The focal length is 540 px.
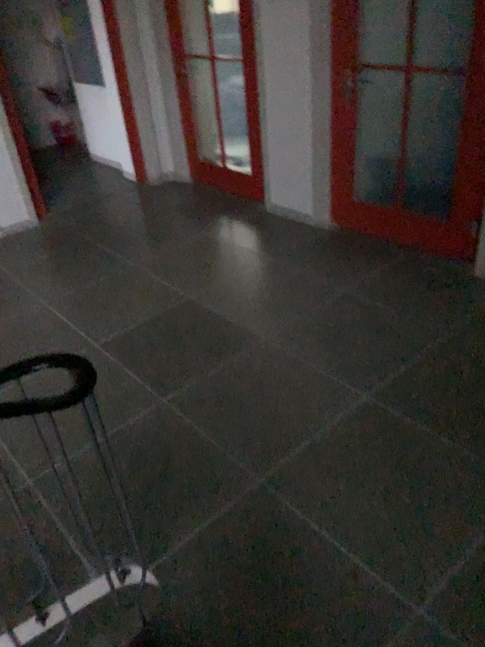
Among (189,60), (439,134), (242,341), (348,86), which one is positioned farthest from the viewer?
(189,60)

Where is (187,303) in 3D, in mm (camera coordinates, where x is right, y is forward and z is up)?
(-332, 3293, 81)

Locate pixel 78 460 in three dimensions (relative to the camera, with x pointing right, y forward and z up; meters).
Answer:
(-0.64, 2.12, -0.56)

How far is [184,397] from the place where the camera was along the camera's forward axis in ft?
8.52

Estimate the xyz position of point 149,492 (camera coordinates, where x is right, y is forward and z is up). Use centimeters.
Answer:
(-37, 215, -70)

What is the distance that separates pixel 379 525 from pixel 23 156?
412 cm

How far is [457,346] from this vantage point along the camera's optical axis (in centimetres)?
269

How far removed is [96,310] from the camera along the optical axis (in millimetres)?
3312

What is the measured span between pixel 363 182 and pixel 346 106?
1.85 feet

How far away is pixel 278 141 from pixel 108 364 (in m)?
2.22

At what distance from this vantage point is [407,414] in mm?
2354

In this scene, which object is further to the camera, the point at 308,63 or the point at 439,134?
the point at 308,63

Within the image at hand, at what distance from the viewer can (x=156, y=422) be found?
8.10 ft

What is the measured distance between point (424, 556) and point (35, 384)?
5.62 feet

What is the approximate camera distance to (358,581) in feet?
5.75

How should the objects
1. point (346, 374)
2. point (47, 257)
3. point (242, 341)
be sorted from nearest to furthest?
point (346, 374) → point (242, 341) → point (47, 257)

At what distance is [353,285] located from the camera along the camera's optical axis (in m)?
3.28

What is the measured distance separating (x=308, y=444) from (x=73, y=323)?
167cm

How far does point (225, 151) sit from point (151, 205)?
797 millimetres

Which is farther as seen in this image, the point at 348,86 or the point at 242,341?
the point at 348,86

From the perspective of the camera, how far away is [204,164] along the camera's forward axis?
16.3 ft

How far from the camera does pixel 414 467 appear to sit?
6.94 ft

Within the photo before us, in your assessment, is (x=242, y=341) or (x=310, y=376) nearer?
(x=310, y=376)
